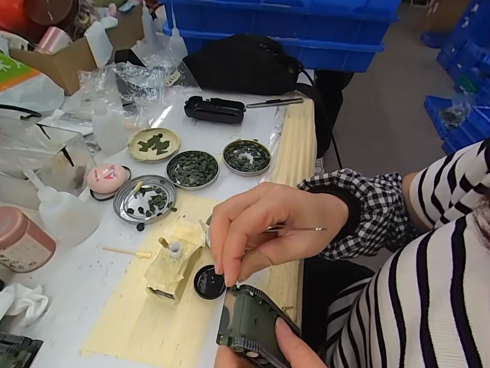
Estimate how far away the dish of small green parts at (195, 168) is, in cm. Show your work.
Opposite edges: (166, 170), (219, 170)
Physical span ≈ 8.2 cm
Span in the image = 219 - 166 = 53 px
Focal length ≈ 240 px
Distance = focal length * physical span / span in the image = 240 * 8.2 / 53 = 37.1 cm
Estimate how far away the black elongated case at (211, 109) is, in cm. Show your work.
Opposite edges: (184, 106), (244, 113)
Physical span ≈ 11.6 cm
Span in the image = sqrt((244 - 184)^2 + (113 - 106)^2) = 60 px
Distance = focal length * physical span / span in the image = 240 * 11.6 / 60 = 46.4 cm
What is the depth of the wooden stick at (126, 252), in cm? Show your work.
Opposite edges: (102, 249), (151, 255)
Physical span ≈ 5.9 cm
Span in the image = sqrt((151 - 102)^2 + (255 - 249)^2) = 49 px
Distance = focal length * physical span / span in the image = 240 * 5.9 / 49 = 28.9 cm
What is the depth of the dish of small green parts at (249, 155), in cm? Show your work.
Opposite edges: (222, 157), (271, 157)
Physical span ≈ 8.0 cm
Span in the image = 271 - 222 = 49 px
Distance = focal length * physical span / span in the image = 240 * 8.0 / 49 = 39.2 cm
